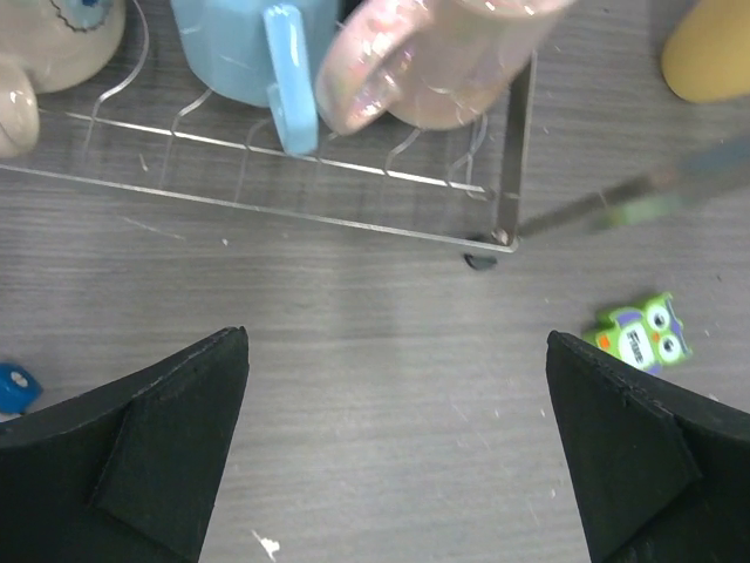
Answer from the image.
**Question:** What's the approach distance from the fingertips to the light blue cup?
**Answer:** 131 mm

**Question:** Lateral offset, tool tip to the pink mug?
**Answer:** right by 13 mm

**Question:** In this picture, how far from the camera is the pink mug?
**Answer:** 222 mm

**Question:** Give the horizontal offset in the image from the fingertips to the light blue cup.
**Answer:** left by 59 mm

